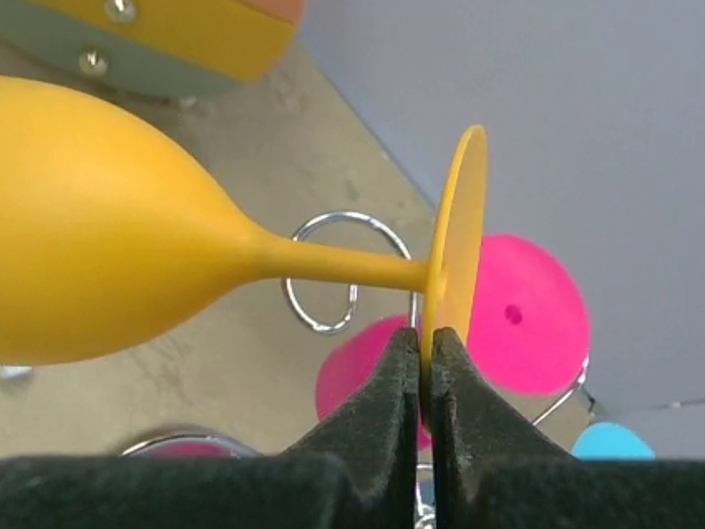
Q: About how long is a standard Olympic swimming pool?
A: An Olympic swimming pool is 50 metres long.
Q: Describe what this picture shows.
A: A dark gripper holds a yellow wine glass by its base above a beige surface, with a pink wine glass and curled metal wire behind it.
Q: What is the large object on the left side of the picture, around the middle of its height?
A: It is the rounded cup of a yellow wine glass.
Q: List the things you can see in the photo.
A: Yellow wine glass, pink wine glass, curled metal wire, gripper fingers
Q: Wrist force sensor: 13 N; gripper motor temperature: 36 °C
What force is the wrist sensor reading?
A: The wrist force sensor reads 13 N.
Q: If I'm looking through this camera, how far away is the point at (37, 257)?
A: about 15.7 centimeters
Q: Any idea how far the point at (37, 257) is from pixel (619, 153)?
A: about 54.2 centimeters
